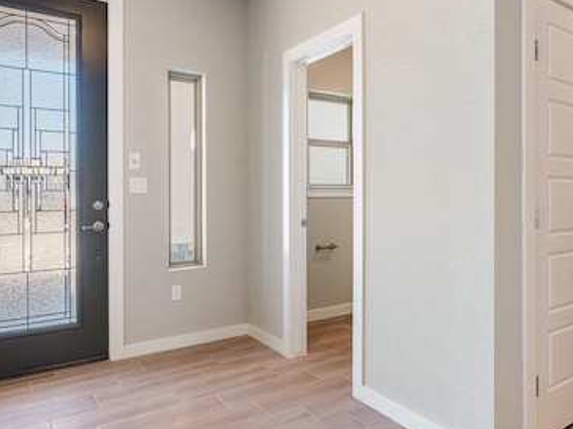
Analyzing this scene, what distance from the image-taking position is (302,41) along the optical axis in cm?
319

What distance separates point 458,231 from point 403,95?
0.77 metres

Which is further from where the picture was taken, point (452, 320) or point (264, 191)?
point (264, 191)

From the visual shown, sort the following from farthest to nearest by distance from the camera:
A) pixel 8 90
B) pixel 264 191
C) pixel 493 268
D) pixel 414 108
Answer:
pixel 264 191 > pixel 8 90 > pixel 414 108 > pixel 493 268

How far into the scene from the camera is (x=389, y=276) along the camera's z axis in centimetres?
245

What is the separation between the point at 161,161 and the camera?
12.0 feet

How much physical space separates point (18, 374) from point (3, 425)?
0.71m

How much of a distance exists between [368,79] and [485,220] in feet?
3.64

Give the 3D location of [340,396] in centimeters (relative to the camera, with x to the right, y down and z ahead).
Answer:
(33, 106, 273)

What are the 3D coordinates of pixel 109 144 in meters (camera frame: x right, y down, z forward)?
(-1.23, -0.51, 3.47)

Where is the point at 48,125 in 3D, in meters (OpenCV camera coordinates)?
(-1.55, -0.60, 3.29)

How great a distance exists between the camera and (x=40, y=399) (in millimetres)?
2937

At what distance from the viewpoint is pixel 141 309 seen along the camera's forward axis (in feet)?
11.9

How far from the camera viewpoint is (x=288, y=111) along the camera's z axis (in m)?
3.36

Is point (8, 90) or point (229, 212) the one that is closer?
point (8, 90)

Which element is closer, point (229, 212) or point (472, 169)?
point (472, 169)

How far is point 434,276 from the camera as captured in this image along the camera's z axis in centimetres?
215

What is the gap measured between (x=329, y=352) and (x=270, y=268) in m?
0.78

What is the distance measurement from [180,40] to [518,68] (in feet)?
8.69

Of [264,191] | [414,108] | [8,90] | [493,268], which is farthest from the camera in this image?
[264,191]

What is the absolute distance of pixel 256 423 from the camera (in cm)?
248

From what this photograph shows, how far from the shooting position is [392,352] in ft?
8.00

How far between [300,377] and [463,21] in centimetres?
232
